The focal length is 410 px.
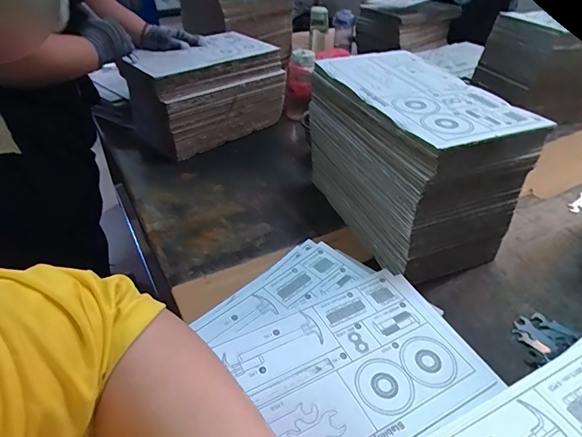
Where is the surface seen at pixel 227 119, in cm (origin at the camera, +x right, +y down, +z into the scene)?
(-17.7, -27.6, 113.3)

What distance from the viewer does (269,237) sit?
0.840 m

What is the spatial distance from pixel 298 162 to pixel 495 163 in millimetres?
547

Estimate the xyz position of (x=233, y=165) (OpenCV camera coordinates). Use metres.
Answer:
(-0.155, -0.142, 1.098)

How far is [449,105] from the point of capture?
668 mm

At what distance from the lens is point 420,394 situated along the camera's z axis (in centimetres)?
50.9

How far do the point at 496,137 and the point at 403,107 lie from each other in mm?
149

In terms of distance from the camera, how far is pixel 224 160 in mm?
1127

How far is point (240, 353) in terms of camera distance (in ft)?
1.784

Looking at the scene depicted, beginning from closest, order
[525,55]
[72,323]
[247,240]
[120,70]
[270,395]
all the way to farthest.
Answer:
[72,323], [270,395], [247,240], [120,70], [525,55]

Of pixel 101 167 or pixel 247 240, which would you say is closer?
pixel 247 240

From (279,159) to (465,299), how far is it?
1.918 feet

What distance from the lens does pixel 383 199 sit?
0.697 meters

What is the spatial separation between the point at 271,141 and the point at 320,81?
1.405 feet

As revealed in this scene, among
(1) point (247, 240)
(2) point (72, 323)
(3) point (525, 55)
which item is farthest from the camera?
(3) point (525, 55)

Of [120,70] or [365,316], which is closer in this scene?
[365,316]

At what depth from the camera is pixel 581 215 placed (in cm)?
94.6

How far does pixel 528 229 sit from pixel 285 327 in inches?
25.15

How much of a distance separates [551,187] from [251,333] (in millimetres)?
880

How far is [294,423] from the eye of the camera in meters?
0.476

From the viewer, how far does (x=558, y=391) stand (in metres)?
0.345

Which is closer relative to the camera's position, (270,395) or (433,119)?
(270,395)

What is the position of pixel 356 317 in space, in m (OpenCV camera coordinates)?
(0.098, 0.146, 0.600)
